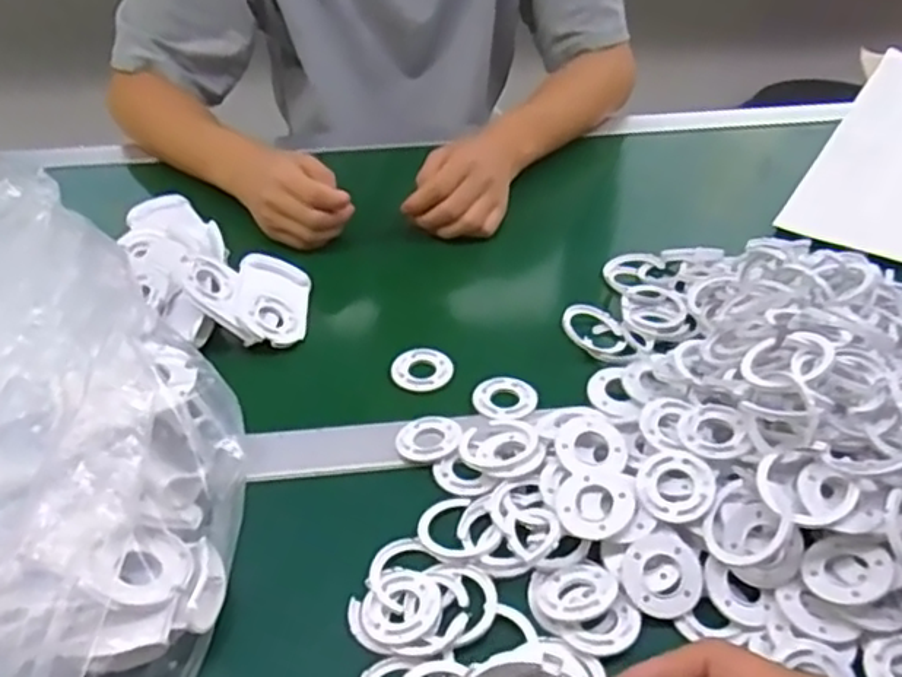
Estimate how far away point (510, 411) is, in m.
0.576
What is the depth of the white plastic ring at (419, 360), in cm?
60.8
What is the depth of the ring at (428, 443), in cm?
54.7
